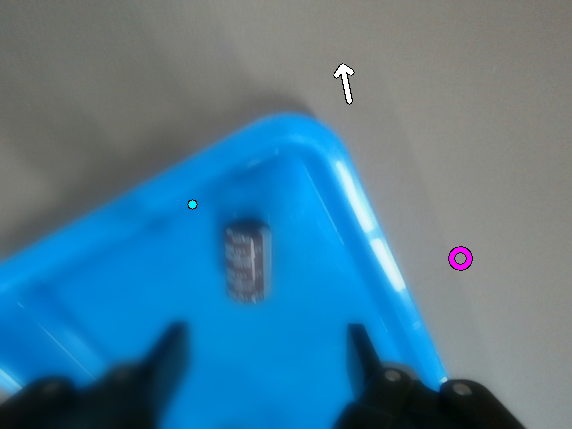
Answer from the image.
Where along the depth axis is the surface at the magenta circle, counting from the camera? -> around 0.255 m
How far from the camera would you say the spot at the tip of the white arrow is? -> around 0.201 m
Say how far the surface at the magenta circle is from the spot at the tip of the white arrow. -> around 0.161 m
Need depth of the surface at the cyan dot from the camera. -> around 0.220 m
